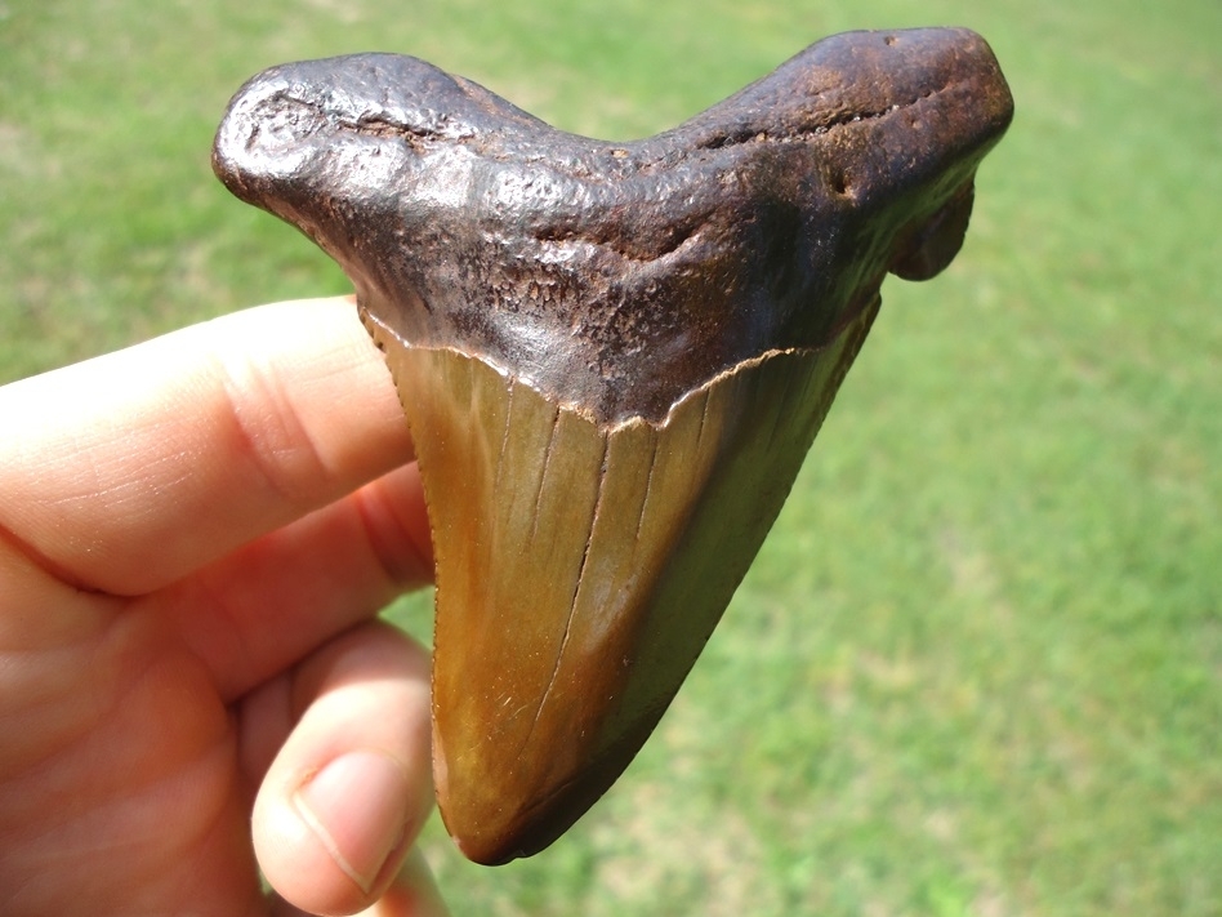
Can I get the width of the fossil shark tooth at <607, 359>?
0.083 m

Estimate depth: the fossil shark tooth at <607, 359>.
0.146 m

